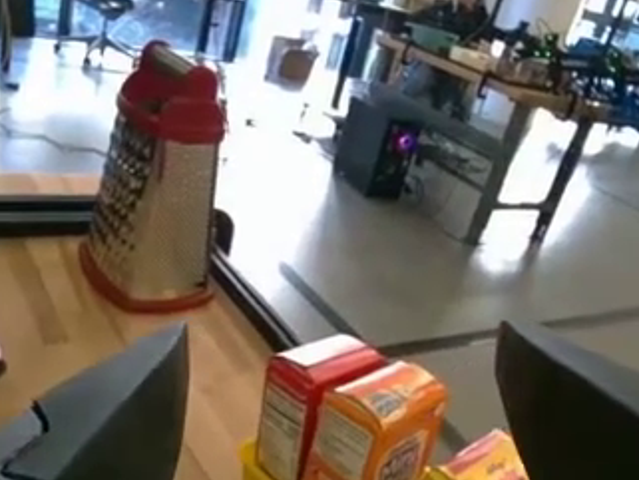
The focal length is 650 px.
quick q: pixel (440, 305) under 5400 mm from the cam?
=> yes
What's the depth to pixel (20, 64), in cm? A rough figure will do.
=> 413
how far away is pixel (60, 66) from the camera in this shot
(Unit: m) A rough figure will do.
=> 4.33
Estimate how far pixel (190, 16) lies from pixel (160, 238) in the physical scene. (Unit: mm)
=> 4373
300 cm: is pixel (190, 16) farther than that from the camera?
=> yes
